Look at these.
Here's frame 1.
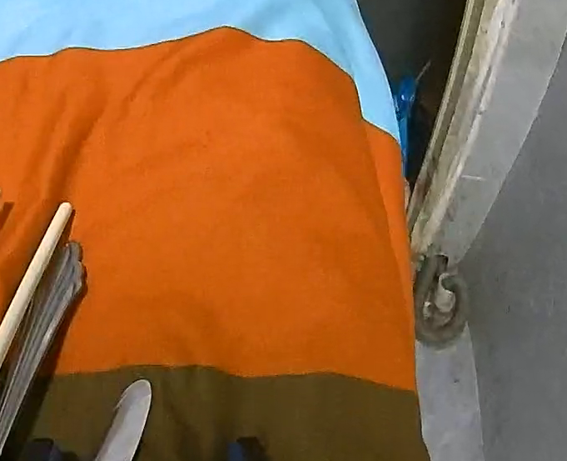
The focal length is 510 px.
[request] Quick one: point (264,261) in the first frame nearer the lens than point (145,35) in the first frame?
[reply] Yes.
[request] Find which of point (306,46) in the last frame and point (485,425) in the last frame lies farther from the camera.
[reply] Point (485,425) in the last frame is the farther one.
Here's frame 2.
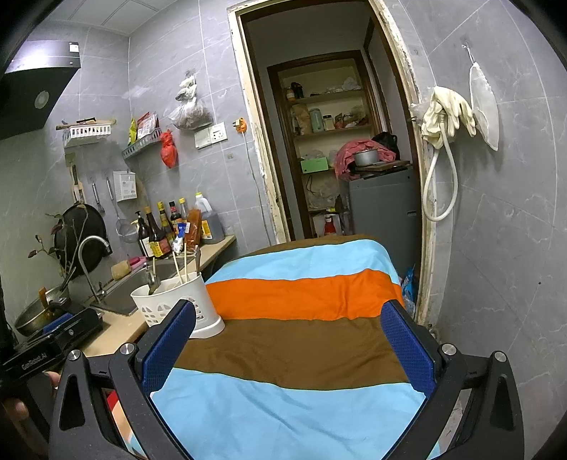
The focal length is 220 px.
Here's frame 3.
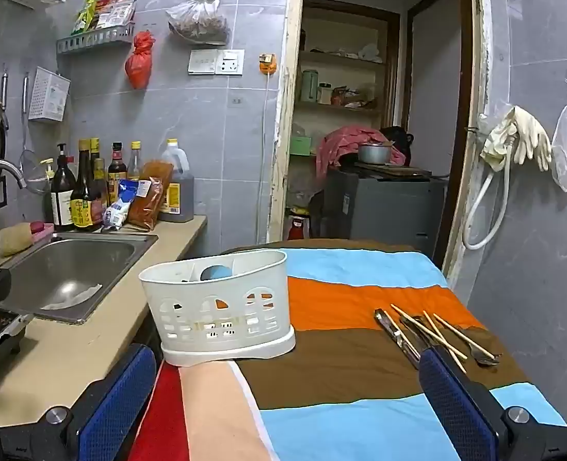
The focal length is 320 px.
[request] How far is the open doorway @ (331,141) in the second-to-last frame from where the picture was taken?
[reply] That's 206.2 centimeters.
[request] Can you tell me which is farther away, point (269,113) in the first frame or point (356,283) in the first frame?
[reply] Point (269,113) in the first frame is deeper.
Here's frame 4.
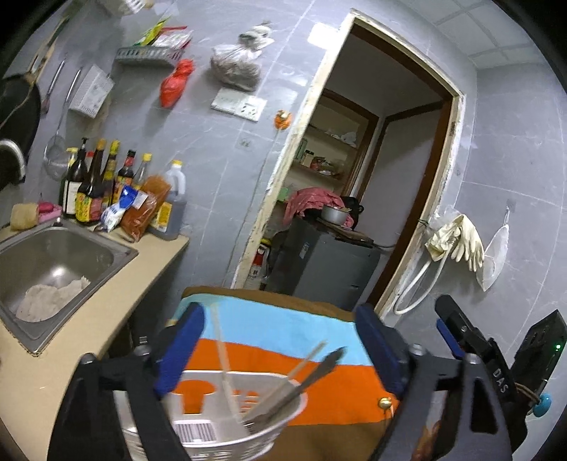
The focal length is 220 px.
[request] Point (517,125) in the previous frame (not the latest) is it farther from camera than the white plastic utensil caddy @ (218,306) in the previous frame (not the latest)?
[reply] Yes.
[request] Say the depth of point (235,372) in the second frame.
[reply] The camera is 29.7 centimeters from point (235,372) in the second frame.
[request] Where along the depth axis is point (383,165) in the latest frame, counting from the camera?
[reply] Roughly 160.7 centimeters from the viewpoint.
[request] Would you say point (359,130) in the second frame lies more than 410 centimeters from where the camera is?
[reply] No.
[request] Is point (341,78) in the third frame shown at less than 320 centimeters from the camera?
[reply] Yes.
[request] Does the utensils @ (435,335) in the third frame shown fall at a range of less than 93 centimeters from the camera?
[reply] Yes.
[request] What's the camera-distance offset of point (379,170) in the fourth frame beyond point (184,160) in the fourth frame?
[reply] Roughly 101.8 centimeters.
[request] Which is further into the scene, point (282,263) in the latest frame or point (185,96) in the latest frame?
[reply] That's point (282,263) in the latest frame.
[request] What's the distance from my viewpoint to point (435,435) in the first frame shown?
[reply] That's 84.6 centimeters.
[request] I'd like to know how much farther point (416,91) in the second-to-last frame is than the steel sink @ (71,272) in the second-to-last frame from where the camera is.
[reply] 105.3 centimeters farther.
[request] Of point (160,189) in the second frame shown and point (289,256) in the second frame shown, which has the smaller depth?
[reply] That would be point (289,256) in the second frame shown.
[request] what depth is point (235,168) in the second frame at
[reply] Around 96.6 centimeters.
